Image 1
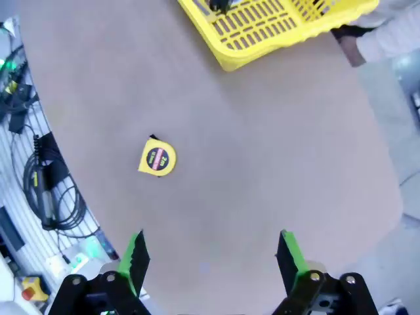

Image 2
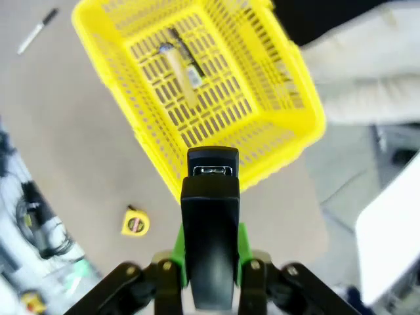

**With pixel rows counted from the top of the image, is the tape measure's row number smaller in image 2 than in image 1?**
no

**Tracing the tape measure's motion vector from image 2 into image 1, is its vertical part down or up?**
up

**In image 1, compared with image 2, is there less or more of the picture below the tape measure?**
more

